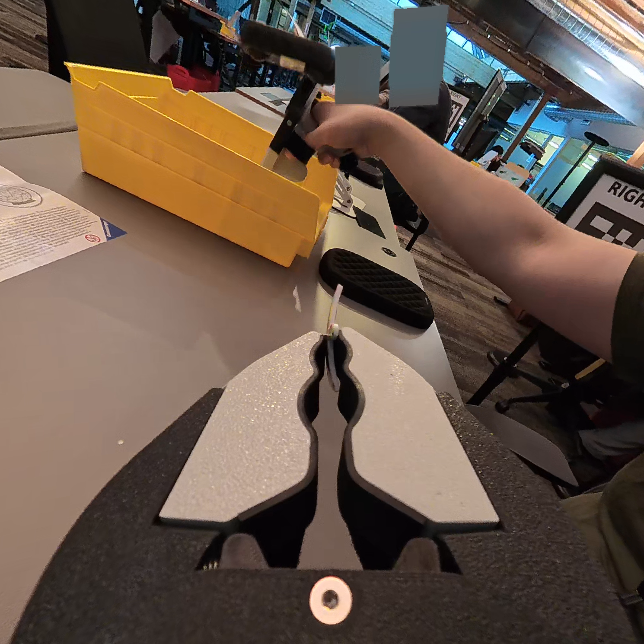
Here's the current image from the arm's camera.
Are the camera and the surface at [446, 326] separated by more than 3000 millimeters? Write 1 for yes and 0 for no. 0
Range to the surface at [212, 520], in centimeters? Depth: 6.0 centimeters.
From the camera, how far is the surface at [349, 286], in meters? 0.472 meters.
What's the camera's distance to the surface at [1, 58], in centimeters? Somewhere near 283.2 centimeters.
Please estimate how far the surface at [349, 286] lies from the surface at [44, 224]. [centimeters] Best guess: 32.0 centimeters.
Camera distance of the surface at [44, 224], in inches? It's roughly 13.1 inches from the lens.
